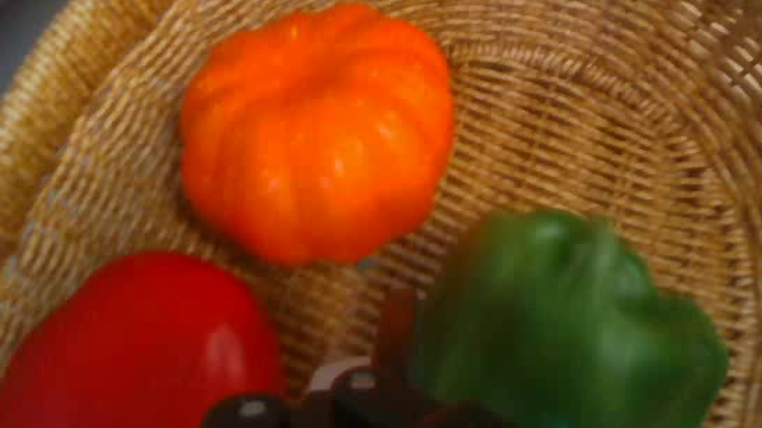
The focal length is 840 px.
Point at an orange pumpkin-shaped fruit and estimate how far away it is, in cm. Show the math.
Pixel: (318, 133)
Edge pixels: (182, 139), (454, 130)
Apparent span = sqrt((454 - 182)^2 + (139 - 130)^2) = 272 px
Real span ≈ 7.4 cm
Distance = focal length * real span / apparent span = 840 * 7.4 / 272 = 22.9 cm
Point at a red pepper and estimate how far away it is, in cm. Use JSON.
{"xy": [134, 384], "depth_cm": 20.0}
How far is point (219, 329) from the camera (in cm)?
21.2
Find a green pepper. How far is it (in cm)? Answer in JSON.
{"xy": [564, 325], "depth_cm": 19.1}
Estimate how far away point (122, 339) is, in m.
0.205
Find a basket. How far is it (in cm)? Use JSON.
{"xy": [658, 69], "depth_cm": 28.0}
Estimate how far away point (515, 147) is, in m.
0.282
